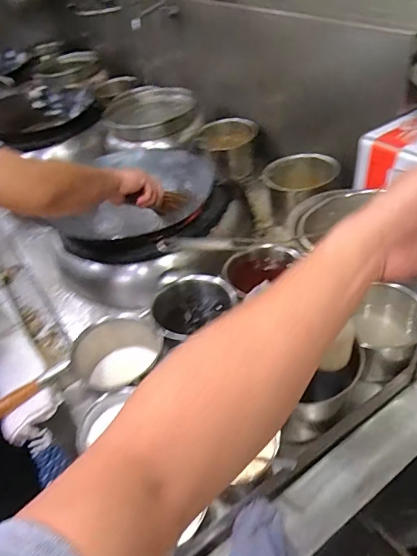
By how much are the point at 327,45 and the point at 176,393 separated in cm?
146.4

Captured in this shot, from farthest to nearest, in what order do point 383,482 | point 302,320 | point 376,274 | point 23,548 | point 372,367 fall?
point 372,367
point 383,482
point 376,274
point 302,320
point 23,548

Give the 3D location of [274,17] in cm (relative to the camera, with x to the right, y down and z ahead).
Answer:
(21.2, -83.7, 139.2)

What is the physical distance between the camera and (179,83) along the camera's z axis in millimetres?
1566

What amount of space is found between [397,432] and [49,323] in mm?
809

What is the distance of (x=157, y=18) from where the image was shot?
153.5 cm

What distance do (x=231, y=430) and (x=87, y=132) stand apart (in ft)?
5.43

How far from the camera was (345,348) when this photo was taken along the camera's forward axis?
0.62 m

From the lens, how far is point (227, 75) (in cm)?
148.9

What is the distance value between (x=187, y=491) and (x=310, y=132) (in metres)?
1.45

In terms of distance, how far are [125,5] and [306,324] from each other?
1.67 m

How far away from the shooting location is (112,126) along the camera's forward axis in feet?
5.11

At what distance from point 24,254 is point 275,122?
0.95 metres

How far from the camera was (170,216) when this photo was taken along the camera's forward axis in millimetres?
1134

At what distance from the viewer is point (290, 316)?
0.980ft

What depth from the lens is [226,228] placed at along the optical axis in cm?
110.0

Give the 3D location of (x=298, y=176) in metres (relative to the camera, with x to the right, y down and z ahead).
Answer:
(0.256, -0.290, 1.236)

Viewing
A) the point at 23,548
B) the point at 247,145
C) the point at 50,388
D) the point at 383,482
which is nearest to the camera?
the point at 23,548

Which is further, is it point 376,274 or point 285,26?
point 285,26

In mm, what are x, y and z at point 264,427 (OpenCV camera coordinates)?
(37, 98, 286)

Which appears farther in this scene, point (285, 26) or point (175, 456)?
point (285, 26)

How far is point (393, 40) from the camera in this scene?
1.32 meters
